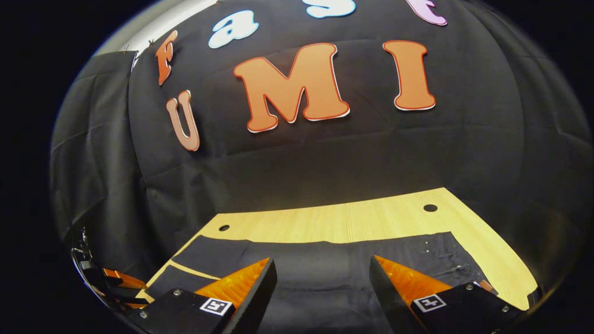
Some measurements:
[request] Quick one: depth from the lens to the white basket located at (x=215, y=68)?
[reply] I can't find the white basket in this picture.
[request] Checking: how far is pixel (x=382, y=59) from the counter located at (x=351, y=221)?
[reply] around 67.7 cm
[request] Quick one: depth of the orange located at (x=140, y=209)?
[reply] I don't see the orange anywhere in the frame.
